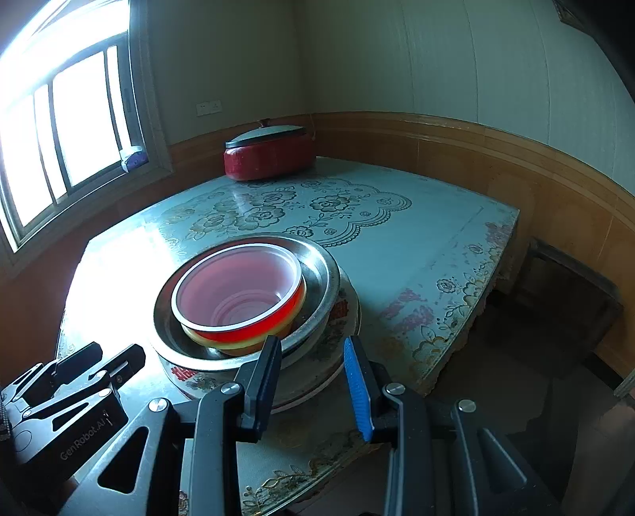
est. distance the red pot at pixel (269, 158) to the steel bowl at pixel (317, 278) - 0.606 metres
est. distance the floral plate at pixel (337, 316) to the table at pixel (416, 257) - 0.189 metres
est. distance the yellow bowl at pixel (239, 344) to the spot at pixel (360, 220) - 0.348 metres
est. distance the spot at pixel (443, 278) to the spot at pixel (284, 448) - 0.273 metres
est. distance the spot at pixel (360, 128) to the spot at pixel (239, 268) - 1.600 metres
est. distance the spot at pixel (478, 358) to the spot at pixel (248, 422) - 1.182 metres
